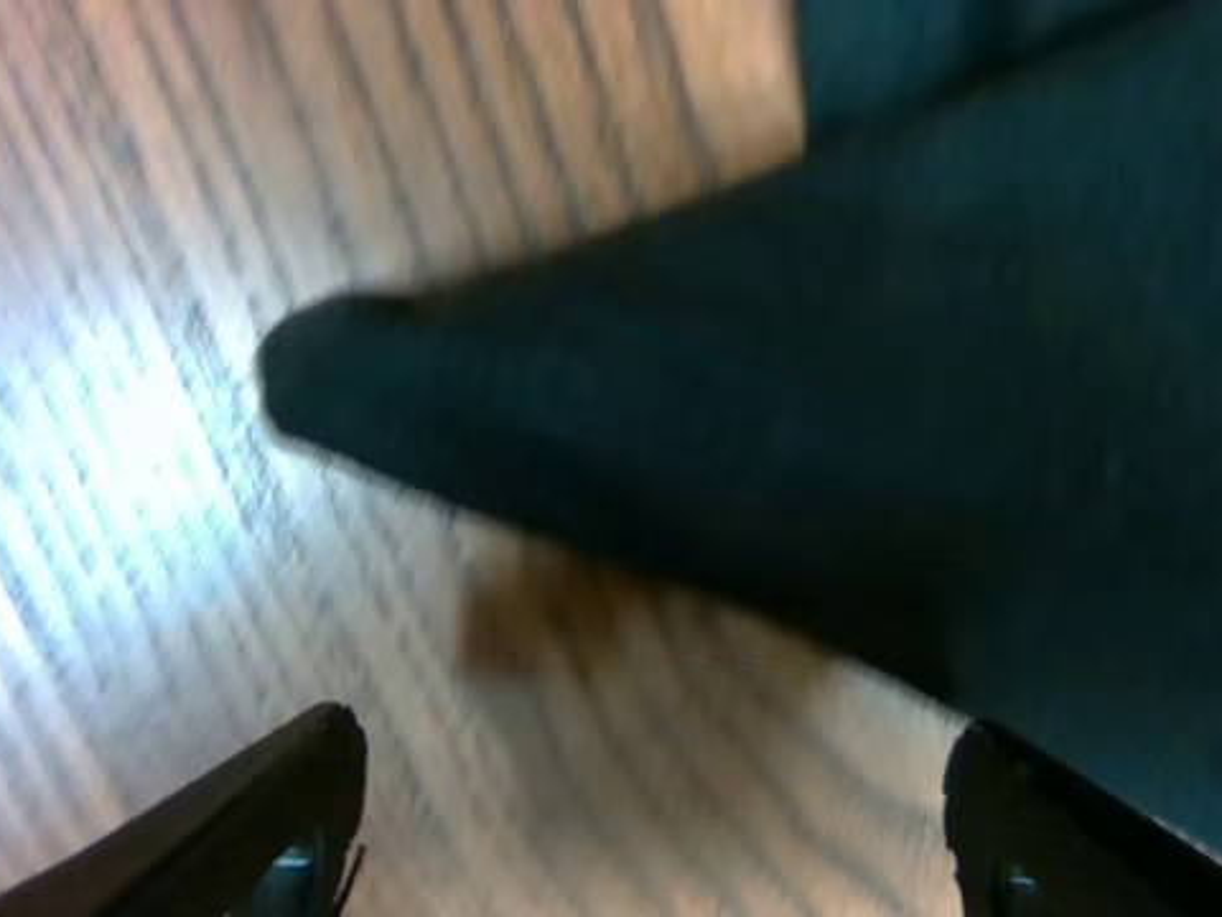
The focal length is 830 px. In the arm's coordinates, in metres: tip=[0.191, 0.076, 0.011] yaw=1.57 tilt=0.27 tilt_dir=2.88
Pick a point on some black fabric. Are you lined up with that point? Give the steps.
Black fabric: at (1006, 393)
Spot straight below the gripper: (645, 669)
Offset right in the picture ≈ 0.047 m
Offset up in the picture ≈ 0.040 m
Picture right, in the arm's axes = (cos(yaw), sin(yaw)) = (cos(1.57), sin(1.57)) = (0.001, 1.000)
Picture up, in the arm's axes = (-sin(yaw), cos(yaw)) = (-1.000, 0.001)
Move = offset right * picture right + offset up * picture up = 0.047 * (0.001, 1.000) + 0.040 * (-1.000, 0.001) = (-0.040, 0.047) m
Goal = tip + move = (0.191, 0.076) + (-0.040, 0.047) = (0.151, 0.123) m
Distance to move = sqrt((-0.040)^2 + 0.047^2) = 0.062 m
Lined up (within 0.02 m)? 0.062 >= 0.02, so no
